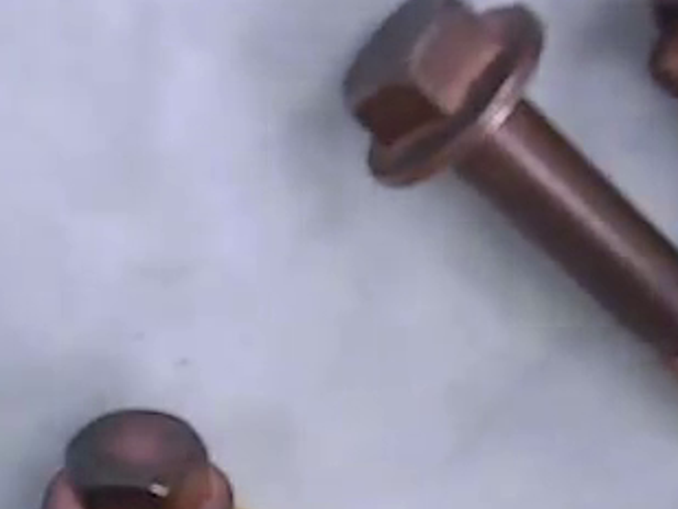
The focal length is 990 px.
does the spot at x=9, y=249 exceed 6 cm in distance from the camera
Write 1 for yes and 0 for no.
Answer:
1
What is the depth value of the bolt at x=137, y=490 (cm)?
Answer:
10.2 cm.
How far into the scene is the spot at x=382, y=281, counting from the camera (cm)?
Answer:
11.8 cm.
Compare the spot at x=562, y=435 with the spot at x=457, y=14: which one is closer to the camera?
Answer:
The spot at x=457, y=14.
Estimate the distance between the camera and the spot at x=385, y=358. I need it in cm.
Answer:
12.1 cm.
